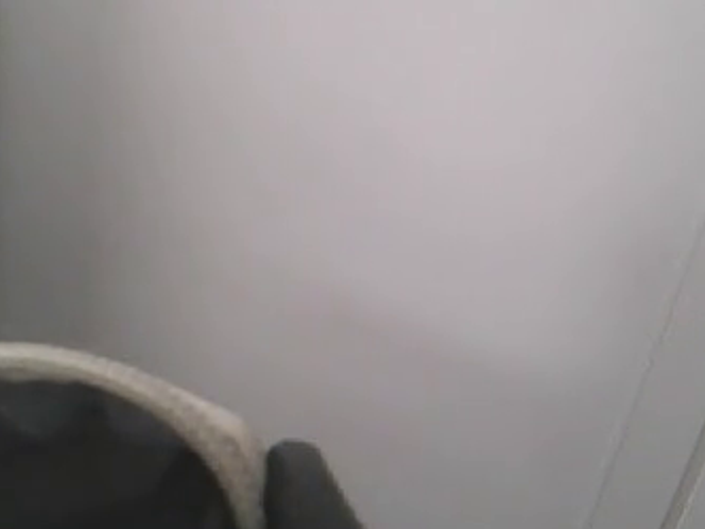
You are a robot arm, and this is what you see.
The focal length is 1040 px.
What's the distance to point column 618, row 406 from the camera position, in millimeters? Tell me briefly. Point column 618, row 406 lies at roughly 631 mm from the camera.
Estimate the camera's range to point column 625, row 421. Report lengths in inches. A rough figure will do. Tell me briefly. The distance between the lens and point column 625, row 421 is 25 in.
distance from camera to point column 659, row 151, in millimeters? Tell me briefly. The z-distance from the camera to point column 659, row 151 is 574 mm.
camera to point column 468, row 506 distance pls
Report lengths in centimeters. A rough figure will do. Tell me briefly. Point column 468, row 506 has a depth from the camera of 70 cm.
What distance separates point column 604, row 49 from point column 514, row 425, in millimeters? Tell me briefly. As the crow flies, point column 604, row 49 to point column 514, row 425 is 237 mm.
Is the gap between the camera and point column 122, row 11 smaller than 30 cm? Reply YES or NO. NO.
